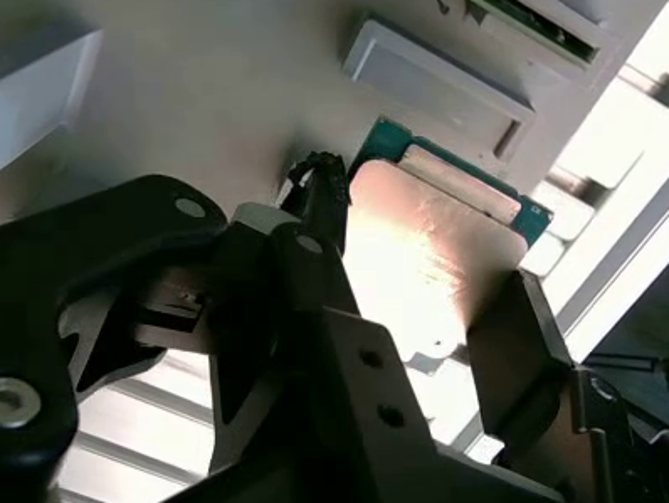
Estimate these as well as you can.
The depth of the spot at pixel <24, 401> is 69 mm.
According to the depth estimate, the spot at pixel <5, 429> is 66 mm from the camera.
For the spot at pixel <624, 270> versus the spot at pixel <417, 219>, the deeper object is the spot at pixel <624, 270>.
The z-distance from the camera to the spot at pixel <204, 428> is 287 mm.
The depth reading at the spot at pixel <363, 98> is 207 mm.
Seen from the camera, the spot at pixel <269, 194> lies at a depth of 226 mm.
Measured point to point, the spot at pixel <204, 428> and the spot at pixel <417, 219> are 179 mm apart.
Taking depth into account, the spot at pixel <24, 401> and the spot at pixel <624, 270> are 219 mm apart.
